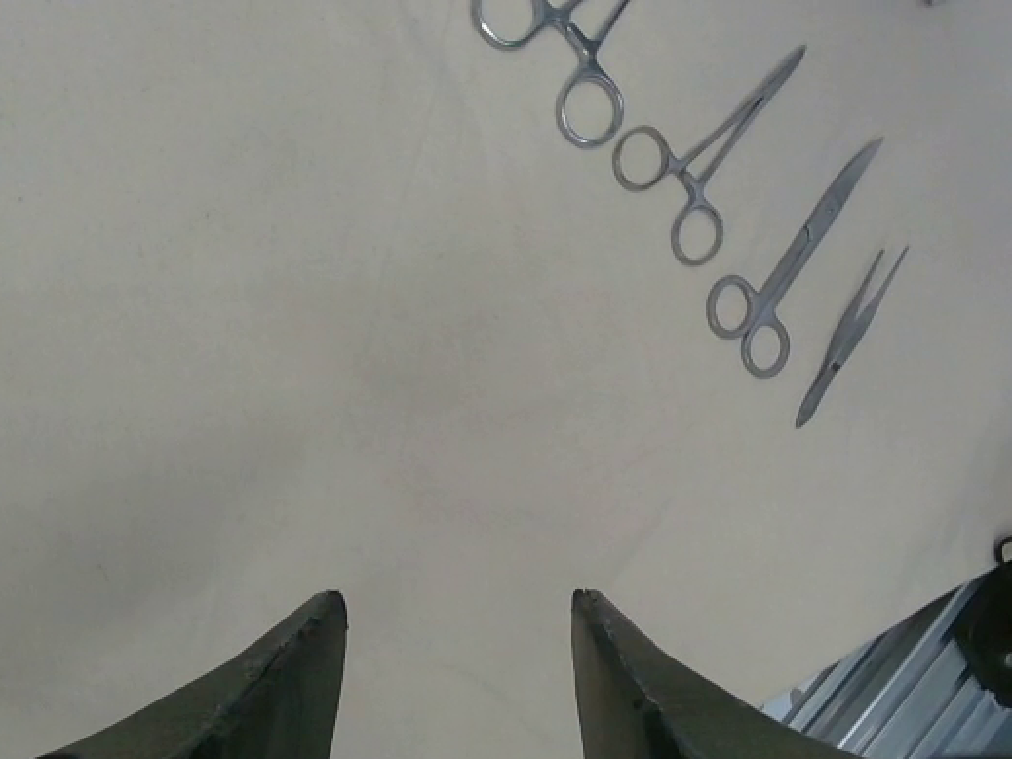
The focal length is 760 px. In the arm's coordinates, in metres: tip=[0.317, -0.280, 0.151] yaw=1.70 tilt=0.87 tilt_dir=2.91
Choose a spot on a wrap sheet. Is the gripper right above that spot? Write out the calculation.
Wrap sheet: at (262, 307)
Going straight down, the gripper lands at: (326, 525)
Error right in the image ≈ -0.021 m
Error up in the image ≈ 0.075 m
Image right, in the arm's axes = (cos(yaw), sin(yaw)) = (cos(1.70), sin(1.70)) = (-0.129, 0.992)
Image up, in the arm's axes = (-sin(yaw), cos(yaw)) = (-0.992, -0.129)
Move = error right · image right + error up · image up = -0.021 · (-0.129, 0.992) + 0.075 · (-0.992, -0.129) = (-0.072, -0.031) m
New position = tip + move = (0.317, -0.280) + (-0.072, -0.031) = (0.245, -0.311) m
Distance to move = √((-0.072)² + (-0.031)²) = 0.078 m
Lined up (within 0.02 m)? 0.078 ≥ 0.02, so no
